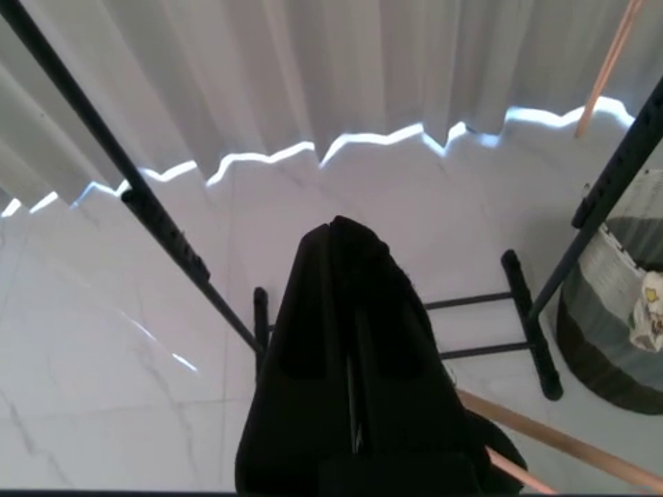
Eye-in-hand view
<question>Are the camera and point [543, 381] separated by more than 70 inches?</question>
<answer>no</answer>
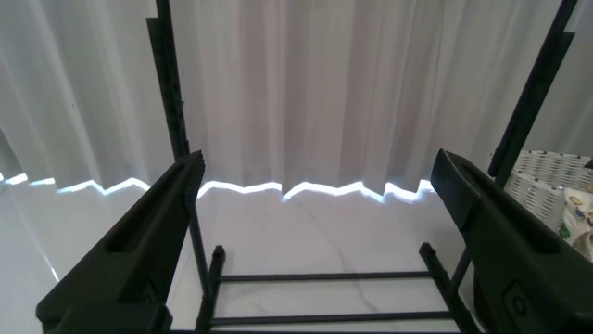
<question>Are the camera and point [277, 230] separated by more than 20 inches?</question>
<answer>yes</answer>
